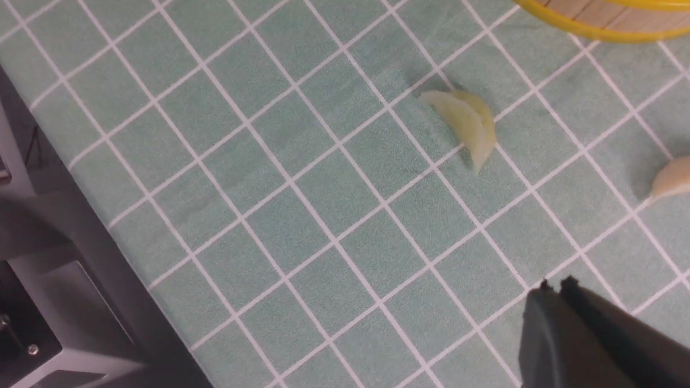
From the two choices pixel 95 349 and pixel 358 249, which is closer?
pixel 358 249

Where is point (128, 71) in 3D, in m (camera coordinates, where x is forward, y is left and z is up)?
(0.363, 0.145, 0.082)

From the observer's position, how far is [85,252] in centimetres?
57.1

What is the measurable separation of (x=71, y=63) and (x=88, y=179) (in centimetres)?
7.9

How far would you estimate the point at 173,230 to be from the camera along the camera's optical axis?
355 millimetres

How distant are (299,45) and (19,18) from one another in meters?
0.194

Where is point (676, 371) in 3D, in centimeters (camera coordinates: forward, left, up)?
(8.0, -4.9, -2.6)

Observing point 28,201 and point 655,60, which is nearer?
point 655,60

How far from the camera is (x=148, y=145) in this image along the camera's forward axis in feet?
1.177

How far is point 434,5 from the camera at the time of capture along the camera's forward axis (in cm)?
35.0

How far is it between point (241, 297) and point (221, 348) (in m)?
0.035

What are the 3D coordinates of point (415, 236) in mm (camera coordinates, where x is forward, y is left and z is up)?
(343, -45, -27)

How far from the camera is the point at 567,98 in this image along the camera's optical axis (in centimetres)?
34.1

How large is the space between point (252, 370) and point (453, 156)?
188 mm

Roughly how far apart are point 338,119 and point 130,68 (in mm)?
144

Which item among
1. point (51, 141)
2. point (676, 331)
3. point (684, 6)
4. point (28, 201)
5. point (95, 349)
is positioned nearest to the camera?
point (684, 6)

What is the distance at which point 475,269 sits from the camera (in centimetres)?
33.9

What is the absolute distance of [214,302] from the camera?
1.151ft

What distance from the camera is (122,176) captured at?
0.359m

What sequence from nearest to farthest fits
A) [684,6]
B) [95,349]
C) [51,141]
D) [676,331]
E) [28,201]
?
1. [684,6]
2. [676,331]
3. [51,141]
4. [95,349]
5. [28,201]

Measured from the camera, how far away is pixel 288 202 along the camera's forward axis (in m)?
0.350

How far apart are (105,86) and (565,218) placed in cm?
31.1
